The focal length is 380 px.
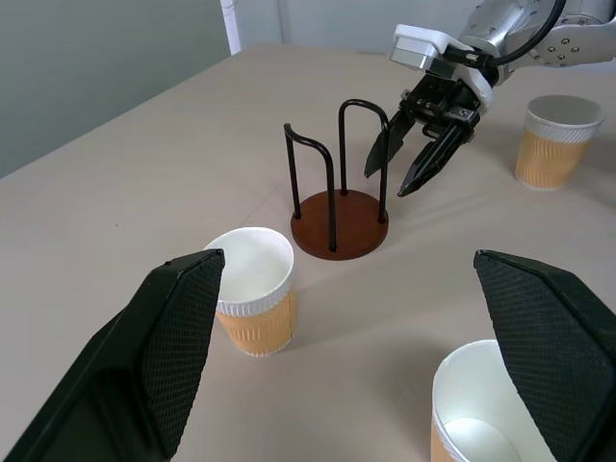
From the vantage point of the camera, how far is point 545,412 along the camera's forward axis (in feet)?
0.24

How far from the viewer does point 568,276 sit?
0.07 meters

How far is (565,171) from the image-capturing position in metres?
0.40

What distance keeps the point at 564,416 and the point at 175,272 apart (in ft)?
0.26

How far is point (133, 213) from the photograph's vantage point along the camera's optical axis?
47.2cm

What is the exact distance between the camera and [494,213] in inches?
15.72

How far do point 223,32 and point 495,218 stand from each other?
0.96m

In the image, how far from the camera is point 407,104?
13.60 inches

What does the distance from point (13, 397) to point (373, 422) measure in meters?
0.29

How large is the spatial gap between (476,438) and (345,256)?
0.19 metres

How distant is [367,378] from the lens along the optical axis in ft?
0.96

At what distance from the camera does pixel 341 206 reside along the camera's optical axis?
42.9 cm

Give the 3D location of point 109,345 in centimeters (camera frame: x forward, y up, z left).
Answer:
(6.1, -1.8, 3.2)

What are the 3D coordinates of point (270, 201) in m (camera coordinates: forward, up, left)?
(0.454, 0.038, 0.044)

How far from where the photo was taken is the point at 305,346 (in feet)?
1.04

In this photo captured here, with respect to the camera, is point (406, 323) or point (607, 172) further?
point (607, 172)

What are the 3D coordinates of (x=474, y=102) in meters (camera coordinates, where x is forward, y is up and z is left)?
(0.325, 0.114, -0.145)

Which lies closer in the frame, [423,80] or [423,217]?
[423,80]

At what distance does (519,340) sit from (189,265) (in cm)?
7.5

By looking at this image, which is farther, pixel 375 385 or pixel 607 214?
pixel 607 214

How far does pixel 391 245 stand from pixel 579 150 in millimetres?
219

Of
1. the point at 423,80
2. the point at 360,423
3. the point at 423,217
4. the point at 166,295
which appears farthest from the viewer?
the point at 423,217

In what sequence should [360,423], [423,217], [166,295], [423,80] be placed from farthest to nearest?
[423,217] → [423,80] → [360,423] → [166,295]
